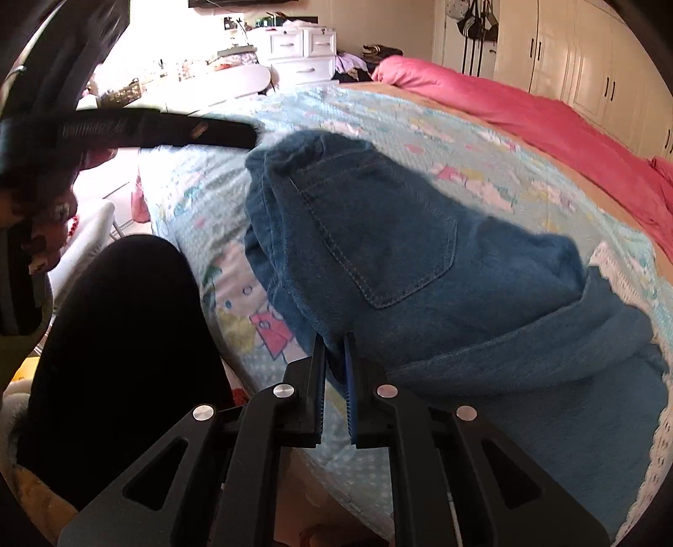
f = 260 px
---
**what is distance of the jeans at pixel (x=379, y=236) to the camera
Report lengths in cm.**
16.4 cm

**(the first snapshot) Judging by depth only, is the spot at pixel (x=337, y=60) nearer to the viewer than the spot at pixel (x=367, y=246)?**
no

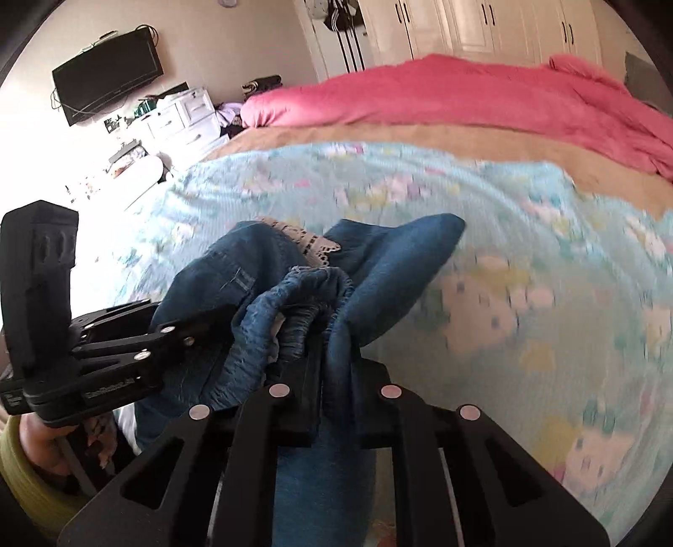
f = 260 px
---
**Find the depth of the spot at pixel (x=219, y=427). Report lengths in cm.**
6.4 cm

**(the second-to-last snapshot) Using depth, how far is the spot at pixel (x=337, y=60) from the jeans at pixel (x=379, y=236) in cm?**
183.3 cm

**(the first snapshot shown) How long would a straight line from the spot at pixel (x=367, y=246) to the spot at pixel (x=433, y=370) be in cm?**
8.3 cm

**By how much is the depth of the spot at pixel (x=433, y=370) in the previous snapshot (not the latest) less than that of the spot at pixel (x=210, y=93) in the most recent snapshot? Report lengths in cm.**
144.1 cm

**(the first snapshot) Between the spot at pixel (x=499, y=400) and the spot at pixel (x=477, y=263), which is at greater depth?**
the spot at pixel (x=477, y=263)

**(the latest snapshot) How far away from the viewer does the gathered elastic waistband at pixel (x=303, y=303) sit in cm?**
12.6 cm

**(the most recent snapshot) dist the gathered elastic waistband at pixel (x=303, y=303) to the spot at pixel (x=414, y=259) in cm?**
6.1 cm

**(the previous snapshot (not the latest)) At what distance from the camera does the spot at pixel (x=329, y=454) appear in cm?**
12.0 cm

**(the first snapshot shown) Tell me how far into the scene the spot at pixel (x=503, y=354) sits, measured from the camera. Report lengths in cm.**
11.2 cm

